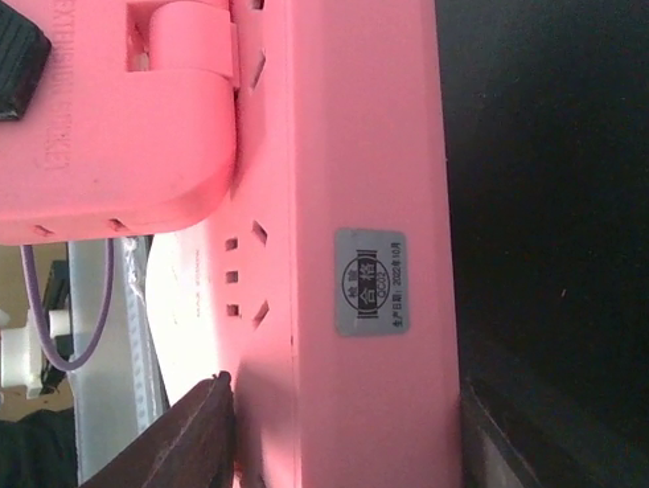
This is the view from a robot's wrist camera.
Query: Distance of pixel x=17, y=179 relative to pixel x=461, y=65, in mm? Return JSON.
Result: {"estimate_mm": 104}
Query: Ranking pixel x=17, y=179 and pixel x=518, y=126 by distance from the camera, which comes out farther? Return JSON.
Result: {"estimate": "pixel x=518, y=126"}
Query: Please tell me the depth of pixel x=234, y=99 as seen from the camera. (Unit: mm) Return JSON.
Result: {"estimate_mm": 93}
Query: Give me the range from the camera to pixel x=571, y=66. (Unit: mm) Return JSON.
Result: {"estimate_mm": 106}
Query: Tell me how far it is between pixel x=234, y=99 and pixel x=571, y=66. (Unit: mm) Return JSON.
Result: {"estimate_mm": 71}
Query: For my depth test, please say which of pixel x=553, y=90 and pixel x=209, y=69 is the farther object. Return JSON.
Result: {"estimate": "pixel x=553, y=90"}
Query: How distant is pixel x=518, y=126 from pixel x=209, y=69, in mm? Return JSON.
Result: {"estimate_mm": 71}
